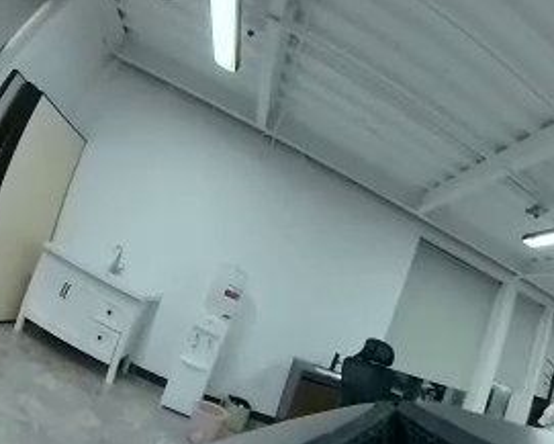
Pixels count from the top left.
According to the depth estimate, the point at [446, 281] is 3.54 meters from the camera.
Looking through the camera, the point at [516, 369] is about 3.23 meters away.
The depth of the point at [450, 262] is 3.61 meters.
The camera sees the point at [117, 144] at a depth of 3.41 meters.
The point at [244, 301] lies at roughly 3.16 meters from the camera.
